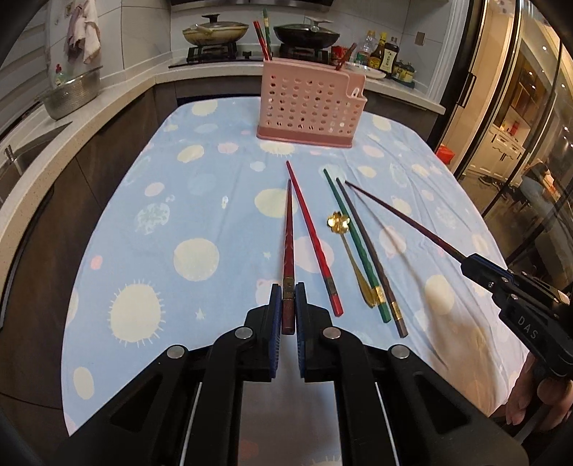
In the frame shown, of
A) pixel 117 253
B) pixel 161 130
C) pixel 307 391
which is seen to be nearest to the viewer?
pixel 307 391

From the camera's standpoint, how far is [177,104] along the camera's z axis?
2.337 ft

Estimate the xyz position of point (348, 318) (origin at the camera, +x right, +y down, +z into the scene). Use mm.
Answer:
(59, 82, 197)

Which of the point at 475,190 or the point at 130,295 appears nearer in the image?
the point at 130,295

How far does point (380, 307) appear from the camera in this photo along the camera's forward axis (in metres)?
0.204

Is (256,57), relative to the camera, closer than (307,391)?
No

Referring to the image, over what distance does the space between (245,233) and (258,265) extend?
0.043 metres

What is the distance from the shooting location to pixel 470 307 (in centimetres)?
21.1

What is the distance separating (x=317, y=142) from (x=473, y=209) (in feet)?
1.207

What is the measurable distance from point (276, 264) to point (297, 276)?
0.025 meters

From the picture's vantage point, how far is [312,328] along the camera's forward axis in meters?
0.077

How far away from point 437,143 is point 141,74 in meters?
1.525

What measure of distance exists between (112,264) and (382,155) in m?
0.485

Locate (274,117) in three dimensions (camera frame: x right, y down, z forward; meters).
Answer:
(-0.021, -0.198, 0.348)

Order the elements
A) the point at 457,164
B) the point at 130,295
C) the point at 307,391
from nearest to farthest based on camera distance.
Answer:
the point at 307,391 → the point at 130,295 → the point at 457,164

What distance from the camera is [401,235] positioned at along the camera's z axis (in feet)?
0.899

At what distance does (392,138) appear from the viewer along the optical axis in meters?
0.478

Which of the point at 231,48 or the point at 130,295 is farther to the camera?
the point at 231,48

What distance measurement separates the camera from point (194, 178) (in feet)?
0.948

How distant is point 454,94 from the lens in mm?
733

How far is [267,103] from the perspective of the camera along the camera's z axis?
1.072 ft

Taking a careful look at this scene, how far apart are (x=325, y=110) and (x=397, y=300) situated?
1.025 ft

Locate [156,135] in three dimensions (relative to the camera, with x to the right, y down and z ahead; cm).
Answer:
(-26.3, -19.6, 36.2)
